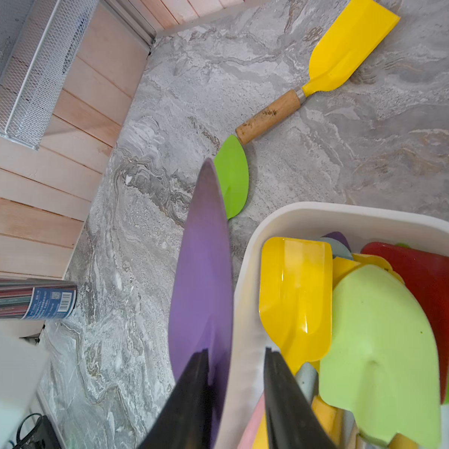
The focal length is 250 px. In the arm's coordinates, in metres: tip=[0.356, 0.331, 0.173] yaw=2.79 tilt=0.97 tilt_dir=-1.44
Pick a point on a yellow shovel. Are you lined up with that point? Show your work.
Yellow shovel: at (363, 24)
Going straight down, the gripper lands at: (240, 364)
Error right in the image ≈ 0.066 m
Error up in the image ≈ 0.284 m
Image right, in the arm's axes = (cos(yaw), sin(yaw)) = (cos(2.79), sin(2.79)) = (-0.939, 0.344)
Image up, in the arm's axes = (-sin(yaw), cos(yaw)) = (-0.344, -0.939)
Move = error right × image right + error up × image up = 0.066 × (-0.939, 0.344) + 0.284 × (-0.344, -0.939) = (-0.160, -0.244) m
Target = tip + move = (0.356, 0.331) + (-0.160, -0.244) = (0.196, 0.087) m
Distance to move = √((-0.160)² + (-0.244)²) = 0.292 m
Lined up (within 0.02 m)? 0.292 ≥ 0.02, so no
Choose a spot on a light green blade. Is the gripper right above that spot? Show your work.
Light green blade: at (231, 162)
Going straight down, the gripper lands at: (240, 364)
Error right in the image ≈ -0.106 m
Error up in the image ≈ 0.193 m
Image right, in the arm's axes = (cos(yaw), sin(yaw)) = (cos(2.79), sin(2.79)) = (-0.939, 0.344)
Image up, in the arm's axes = (-sin(yaw), cos(yaw)) = (-0.344, -0.939)
Move = error right × image right + error up × image up = -0.106 × (-0.939, 0.344) + 0.193 × (-0.344, -0.939) = (0.033, -0.218) m
Target = tip + move = (0.356, 0.331) + (0.033, -0.218) = (0.389, 0.113) m
Distance to move = √(0.033² + (-0.218)²) = 0.220 m
Lined up (within 0.02 m)? 0.220 ≥ 0.02, so no
